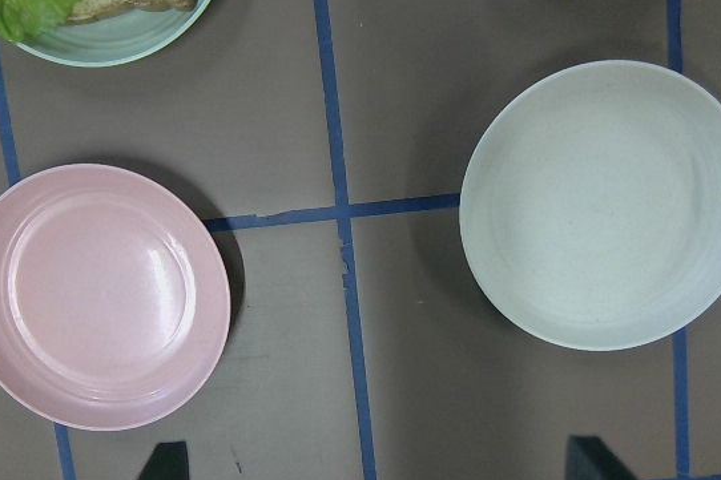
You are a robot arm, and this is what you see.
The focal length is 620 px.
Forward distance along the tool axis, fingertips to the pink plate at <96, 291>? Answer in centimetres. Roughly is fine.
Approx. 32 cm.
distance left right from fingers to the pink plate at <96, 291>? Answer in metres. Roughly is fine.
0.19 m to the left, more or less.
